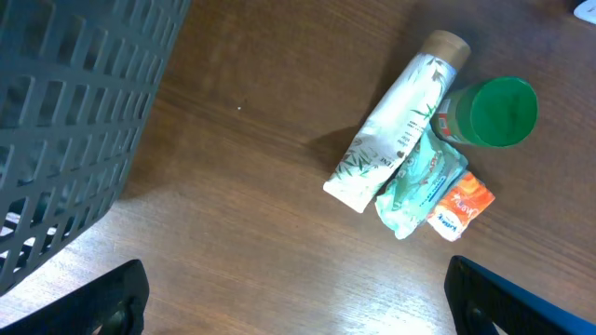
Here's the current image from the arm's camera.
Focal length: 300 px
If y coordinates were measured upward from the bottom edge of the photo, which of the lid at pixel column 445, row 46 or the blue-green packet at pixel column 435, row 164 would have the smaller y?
the blue-green packet
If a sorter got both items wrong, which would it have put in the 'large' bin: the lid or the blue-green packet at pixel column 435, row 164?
the lid
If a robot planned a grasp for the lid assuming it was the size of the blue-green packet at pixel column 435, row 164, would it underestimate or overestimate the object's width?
overestimate
